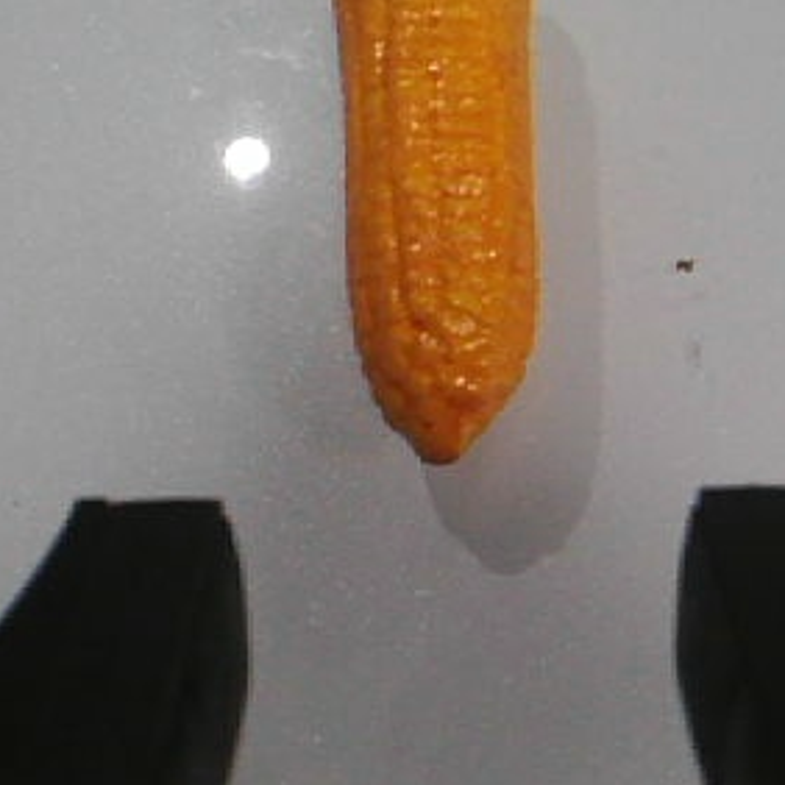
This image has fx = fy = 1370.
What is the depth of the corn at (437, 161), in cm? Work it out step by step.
Actual size ≈ 3.9 cm
Endpoints: (345, 164), (534, 158)
Apparent size = √((534 − 345)² + (164 − 158)²) = 189 px
Distance = focal length × actual size ÷ apparent size = 1370 × 3.9 ÷ 189 = 28.3 cm
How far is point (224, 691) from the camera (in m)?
0.102
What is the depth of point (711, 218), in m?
0.306
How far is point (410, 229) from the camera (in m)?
0.269
